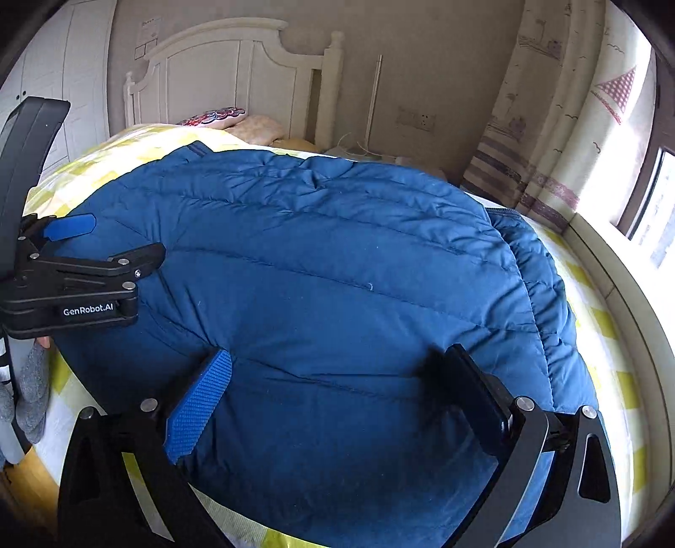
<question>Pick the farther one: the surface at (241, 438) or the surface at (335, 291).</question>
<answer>the surface at (335, 291)</answer>
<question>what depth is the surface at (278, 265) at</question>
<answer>0.141 meters</answer>
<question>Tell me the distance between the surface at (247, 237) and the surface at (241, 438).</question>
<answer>0.114 meters</answer>
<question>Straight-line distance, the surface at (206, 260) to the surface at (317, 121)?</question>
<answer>1.112 meters</answer>
